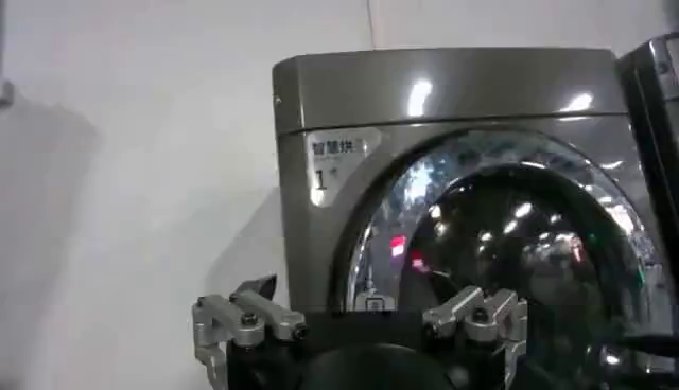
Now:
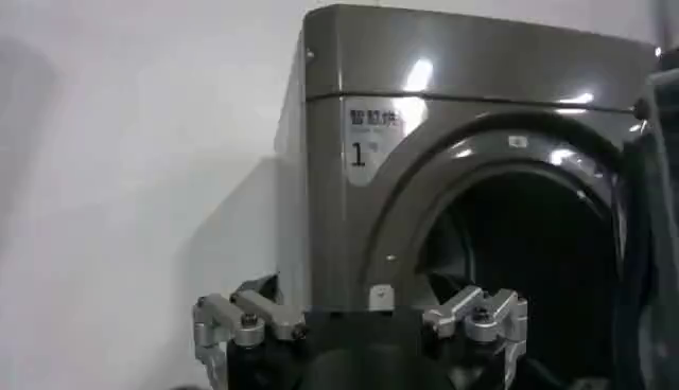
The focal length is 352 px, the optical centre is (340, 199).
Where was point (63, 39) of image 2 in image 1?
[100, 101]
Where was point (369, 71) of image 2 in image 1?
[327, 107]
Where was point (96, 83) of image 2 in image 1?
[127, 134]
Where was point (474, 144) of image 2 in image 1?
[436, 159]
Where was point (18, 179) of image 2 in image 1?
[67, 223]
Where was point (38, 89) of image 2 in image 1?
[81, 145]
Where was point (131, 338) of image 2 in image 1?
[163, 361]
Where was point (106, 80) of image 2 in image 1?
[135, 130]
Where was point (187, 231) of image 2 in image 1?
[209, 259]
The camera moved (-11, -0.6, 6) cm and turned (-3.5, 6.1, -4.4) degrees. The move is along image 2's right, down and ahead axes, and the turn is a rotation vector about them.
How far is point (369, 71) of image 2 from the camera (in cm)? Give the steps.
In image 1: (327, 107)
Lens distortion: small
With the camera's turn undone = (327, 107) rotated by (3.5, -6.1, 4.4) degrees = (297, 81)
Parallax in x = 297 - 369 = -72 px
Pixels from centre = 297 - 340 = -43 px
Depth = (focal length · move right - pixels from centre · move ahead) / parallax = (352 · (-11) - (-43) · 6) / (-72) = (-3872 - (-258)) / (-72) = -3614 / (-72) = 50.2 cm
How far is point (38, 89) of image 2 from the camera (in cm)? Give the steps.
In image 1: (81, 145)
Lens distortion: small
With the camera's turn undone = (81, 145) rotated by (3.5, -6.1, 4.4) degrees = (20, 93)
Parallax in x = 20 - 38 = -18 px
Pixels from centre = 20 - 340 = -320 px
Depth = (focal length · move right - pixels from centre · move ahead) / parallax = (352 · (-11) - (-320) · 6) / (-18) = (-3872 - (-1920)) / (-18) = -1952 / (-18) = 108.4 cm
